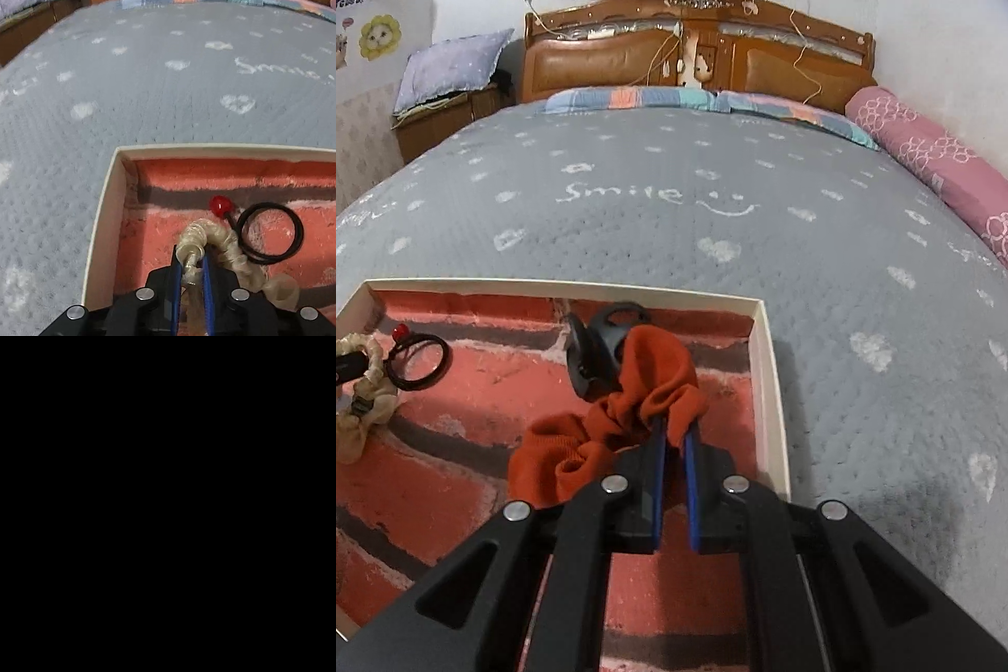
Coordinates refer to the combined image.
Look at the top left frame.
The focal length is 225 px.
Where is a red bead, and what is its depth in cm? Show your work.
Pixel: (219, 205)
Opposite edges: (212, 197), (230, 215)
Apparent size = sqrt((230 - 212)**2 + (215 - 197)**2) = 25 px
Real size ~ 1.8 cm
Distance = focal length * real size / apparent size = 225 * 1.8 / 25 = 16.2 cm
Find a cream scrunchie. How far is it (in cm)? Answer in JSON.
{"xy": [227, 241], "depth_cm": 12.5}
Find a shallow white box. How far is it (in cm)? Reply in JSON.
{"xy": [104, 219], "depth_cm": 12.9}
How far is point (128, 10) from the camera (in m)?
0.670
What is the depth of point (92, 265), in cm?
11.0
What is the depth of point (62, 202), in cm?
16.9
